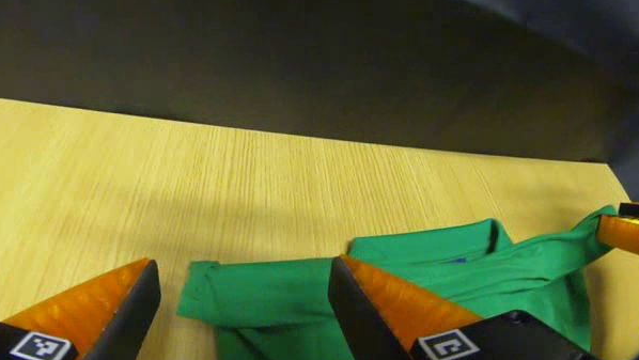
(1) Can you tell how far the point at (x=79, y=355) is from the camera? Answer in mm.
Solution: 67
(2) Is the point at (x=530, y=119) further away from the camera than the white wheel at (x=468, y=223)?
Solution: no white wheel in view
(3) Tell me how far into the scene the point at (x=87, y=333) sits, measured from the camera. Answer in mm.
Solution: 78
(4) Find a light wooden table. Give the pixel, then the depth in mm.
Solution: (x=29, y=208), 200 mm
